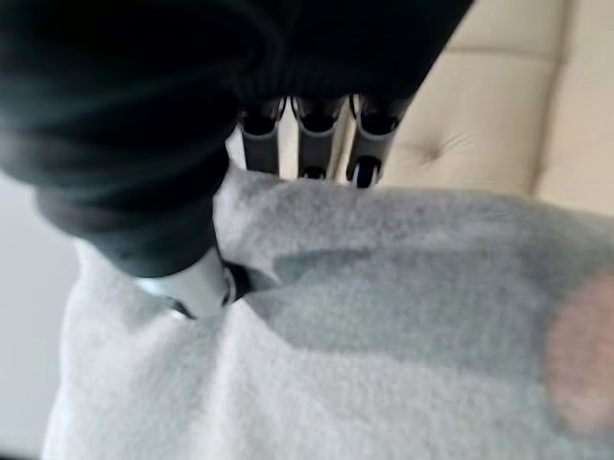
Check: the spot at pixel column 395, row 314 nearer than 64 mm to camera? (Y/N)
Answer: N
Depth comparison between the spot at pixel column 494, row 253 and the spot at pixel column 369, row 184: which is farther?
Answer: spot at pixel column 369, row 184
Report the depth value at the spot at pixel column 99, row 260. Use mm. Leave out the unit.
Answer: 118
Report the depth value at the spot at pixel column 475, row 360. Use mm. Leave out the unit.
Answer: 84
